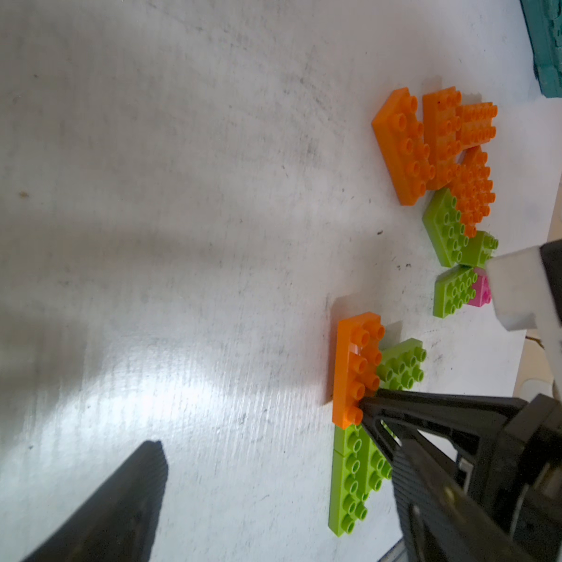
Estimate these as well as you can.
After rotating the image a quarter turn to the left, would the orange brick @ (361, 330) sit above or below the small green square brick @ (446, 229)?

below

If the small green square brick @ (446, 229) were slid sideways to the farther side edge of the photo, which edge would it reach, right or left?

left

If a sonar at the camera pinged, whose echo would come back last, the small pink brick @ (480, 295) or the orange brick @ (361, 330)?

the small pink brick

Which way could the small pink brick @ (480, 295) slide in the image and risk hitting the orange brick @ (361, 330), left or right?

left

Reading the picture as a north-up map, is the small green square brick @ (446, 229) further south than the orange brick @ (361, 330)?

no

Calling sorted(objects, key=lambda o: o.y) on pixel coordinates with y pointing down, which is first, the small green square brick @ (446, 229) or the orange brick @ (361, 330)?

the small green square brick

